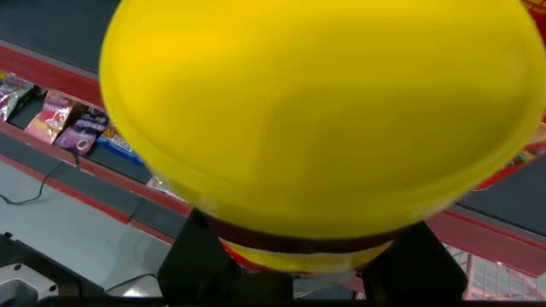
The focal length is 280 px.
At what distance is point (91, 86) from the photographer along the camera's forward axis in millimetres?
357

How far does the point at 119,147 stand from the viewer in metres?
0.756

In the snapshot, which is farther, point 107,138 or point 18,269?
point 107,138

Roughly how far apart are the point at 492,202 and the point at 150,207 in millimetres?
1101

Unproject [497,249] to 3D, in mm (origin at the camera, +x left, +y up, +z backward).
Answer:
(-214, -89, -266)

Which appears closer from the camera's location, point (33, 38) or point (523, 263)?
point (523, 263)

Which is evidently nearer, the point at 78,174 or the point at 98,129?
the point at 98,129

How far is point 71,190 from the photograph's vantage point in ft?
3.841

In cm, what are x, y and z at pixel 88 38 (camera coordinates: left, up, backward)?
(25.8, 16.4, -39.4)

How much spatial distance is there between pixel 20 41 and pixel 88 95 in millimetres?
132

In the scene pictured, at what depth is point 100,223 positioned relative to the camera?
3.814ft

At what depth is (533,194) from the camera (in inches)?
10.53

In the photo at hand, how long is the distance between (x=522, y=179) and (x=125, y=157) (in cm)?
79.9

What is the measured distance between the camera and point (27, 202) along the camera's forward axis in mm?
1217

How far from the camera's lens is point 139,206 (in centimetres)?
111.3

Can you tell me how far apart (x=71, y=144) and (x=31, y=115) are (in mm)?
208

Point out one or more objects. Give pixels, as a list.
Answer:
- yellow-lidded can (316,111)

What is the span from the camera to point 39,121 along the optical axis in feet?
2.696
